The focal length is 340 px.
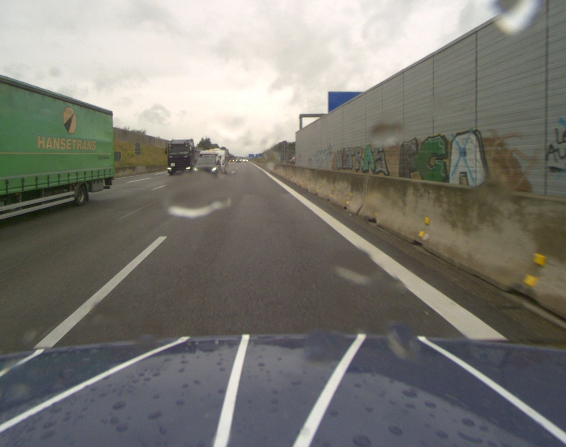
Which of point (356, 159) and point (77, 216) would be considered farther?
point (356, 159)

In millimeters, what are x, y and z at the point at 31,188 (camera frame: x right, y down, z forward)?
(-6783, -916, 8554)

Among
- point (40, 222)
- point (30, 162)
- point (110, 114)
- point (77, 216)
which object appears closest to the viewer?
point (30, 162)

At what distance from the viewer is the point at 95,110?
11986 mm

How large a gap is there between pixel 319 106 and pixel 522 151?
129ft

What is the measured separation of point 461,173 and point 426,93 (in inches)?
120

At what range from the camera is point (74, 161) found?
1067cm

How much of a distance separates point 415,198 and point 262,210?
18.2 ft

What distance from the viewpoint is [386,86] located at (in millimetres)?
13866

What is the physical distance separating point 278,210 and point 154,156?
182 ft

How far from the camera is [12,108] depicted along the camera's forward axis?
753cm

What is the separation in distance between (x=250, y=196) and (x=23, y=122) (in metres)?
8.62

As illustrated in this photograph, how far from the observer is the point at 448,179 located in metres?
10.3

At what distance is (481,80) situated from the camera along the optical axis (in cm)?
843

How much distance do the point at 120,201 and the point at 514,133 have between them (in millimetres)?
13332

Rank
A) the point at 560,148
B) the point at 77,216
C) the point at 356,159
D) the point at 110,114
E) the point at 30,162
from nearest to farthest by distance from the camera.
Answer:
the point at 560,148, the point at 30,162, the point at 77,216, the point at 110,114, the point at 356,159

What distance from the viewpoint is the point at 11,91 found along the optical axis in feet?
23.8

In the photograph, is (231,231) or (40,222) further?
(40,222)

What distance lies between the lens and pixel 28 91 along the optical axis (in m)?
7.98

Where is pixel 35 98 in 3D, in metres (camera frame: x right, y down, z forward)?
(-6.91, -3.43, 8.46)

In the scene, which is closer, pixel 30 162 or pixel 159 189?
pixel 30 162

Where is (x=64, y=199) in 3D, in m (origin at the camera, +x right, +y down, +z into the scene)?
(-6.99, -0.76, 10.30)

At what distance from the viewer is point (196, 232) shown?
7976 millimetres
